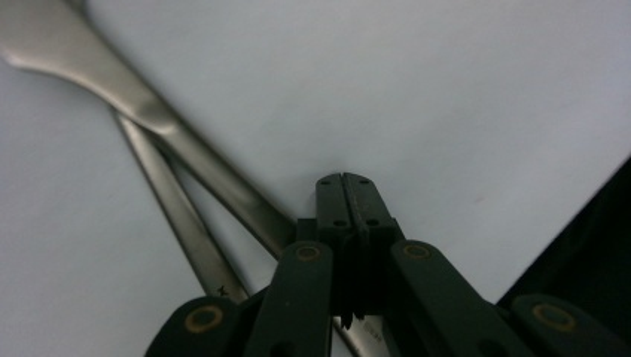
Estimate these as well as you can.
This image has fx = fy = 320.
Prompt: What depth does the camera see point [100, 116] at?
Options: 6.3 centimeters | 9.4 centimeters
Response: 9.4 centimeters

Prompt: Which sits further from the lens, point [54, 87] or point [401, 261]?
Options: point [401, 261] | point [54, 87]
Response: point [54, 87]

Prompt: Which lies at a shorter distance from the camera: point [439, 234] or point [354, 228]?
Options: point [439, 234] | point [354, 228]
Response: point [354, 228]

